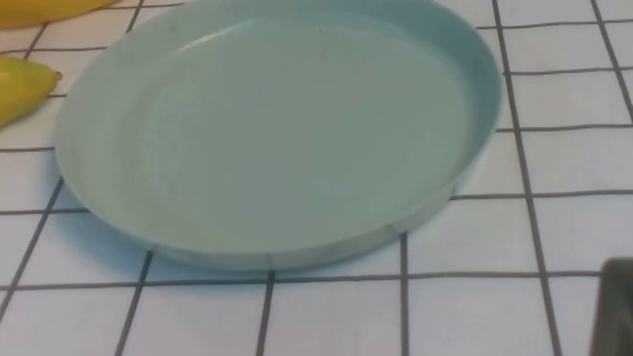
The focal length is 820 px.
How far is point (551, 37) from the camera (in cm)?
40.8
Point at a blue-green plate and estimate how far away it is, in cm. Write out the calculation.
Position in the image: (277, 117)
Endpoints: (56, 125), (497, 125)
Size in the image = 497 - 56 = 441 px
Physical size ~ 18.8 cm
Depth = focal length * physical size / size in the image = 820 * 18.8 / 441 = 35.0 cm
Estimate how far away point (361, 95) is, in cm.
38.1
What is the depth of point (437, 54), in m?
0.398
